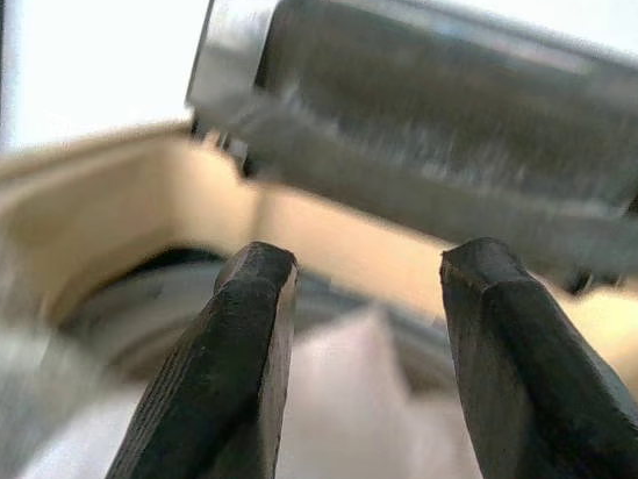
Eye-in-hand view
**Question:** Is pixel (337, 142) more than 160 mm from where the picture was taken? (Y/N)
**Answer:** Y

**Question:** For this image, determine the depth of pixel (467, 92).
**Answer:** 359 mm

**Question:** Compute the depth of pixel (474, 284) in camera coordinates.
**Answer:** 78 mm

**Question:** Determine whether pixel (608, 22) is located at a distance greater than 200 mm from the camera. (Y/N)
**Answer:** Y

**Question:** From pixel (474, 284), how far is pixel (467, 92)?
**Answer:** 319 mm

